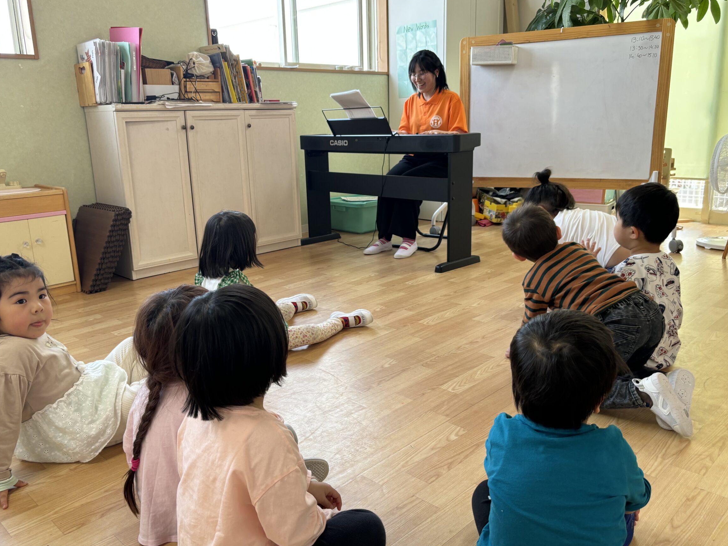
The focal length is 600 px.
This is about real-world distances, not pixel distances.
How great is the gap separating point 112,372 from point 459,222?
2.29 meters

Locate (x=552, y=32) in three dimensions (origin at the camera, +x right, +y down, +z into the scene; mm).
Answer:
(1190, -1522, 3835)

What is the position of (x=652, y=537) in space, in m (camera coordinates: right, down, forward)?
(0.60, 0.55, 1.26)

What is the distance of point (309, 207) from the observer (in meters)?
4.33

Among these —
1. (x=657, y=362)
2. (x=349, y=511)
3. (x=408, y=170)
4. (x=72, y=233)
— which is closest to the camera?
(x=349, y=511)

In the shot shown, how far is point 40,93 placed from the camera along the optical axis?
3249mm

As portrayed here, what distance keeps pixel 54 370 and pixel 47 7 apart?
2.52 metres

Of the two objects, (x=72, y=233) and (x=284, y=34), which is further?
(x=284, y=34)

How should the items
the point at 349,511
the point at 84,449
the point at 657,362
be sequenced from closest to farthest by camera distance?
the point at 349,511, the point at 84,449, the point at 657,362

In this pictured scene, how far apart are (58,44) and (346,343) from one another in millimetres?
2370

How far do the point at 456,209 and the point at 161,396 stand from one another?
8.41ft

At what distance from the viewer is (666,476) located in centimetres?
148

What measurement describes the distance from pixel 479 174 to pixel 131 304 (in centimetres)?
248

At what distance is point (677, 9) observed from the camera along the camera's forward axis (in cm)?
392

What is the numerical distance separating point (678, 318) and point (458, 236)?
1687mm

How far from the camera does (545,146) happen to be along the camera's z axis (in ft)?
13.0

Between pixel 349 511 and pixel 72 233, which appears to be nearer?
pixel 349 511

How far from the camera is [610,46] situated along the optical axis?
12.0ft

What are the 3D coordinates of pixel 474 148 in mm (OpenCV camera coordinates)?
(689, -775, 3776)

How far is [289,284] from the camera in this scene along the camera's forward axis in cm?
321

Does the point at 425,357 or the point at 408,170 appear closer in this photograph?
the point at 425,357

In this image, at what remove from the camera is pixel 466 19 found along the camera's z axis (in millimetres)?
4824

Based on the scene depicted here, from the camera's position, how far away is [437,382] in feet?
6.67
